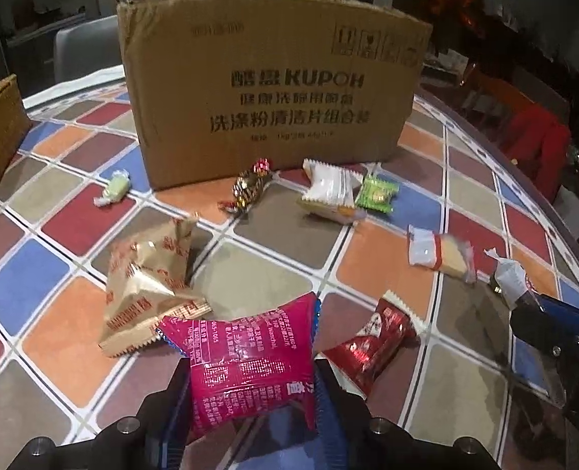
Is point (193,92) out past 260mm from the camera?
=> no
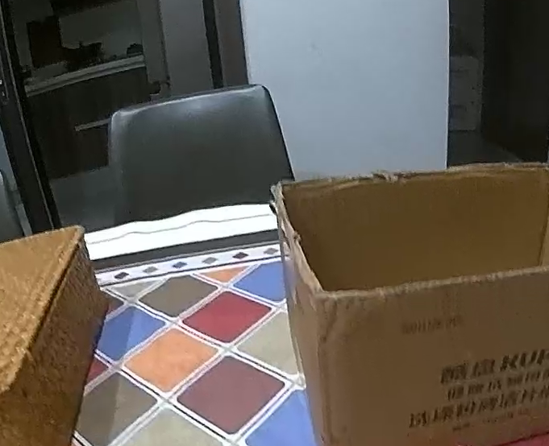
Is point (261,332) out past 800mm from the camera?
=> no
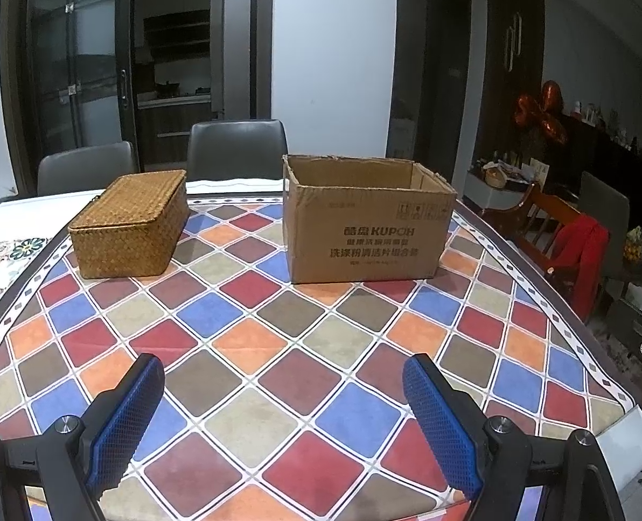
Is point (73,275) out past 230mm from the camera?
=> yes
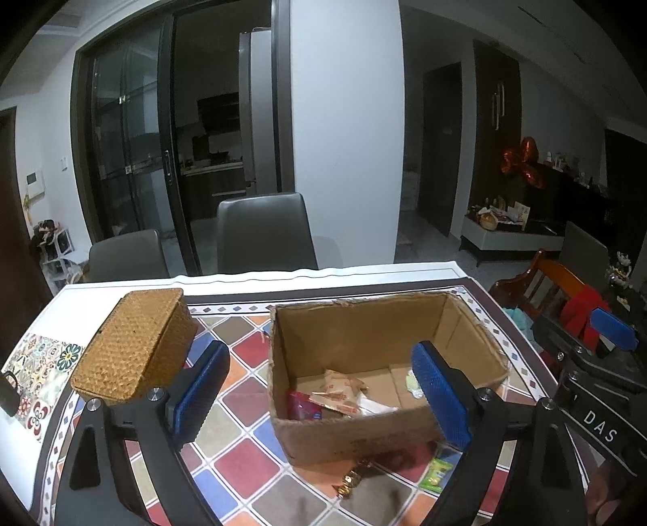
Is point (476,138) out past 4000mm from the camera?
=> no
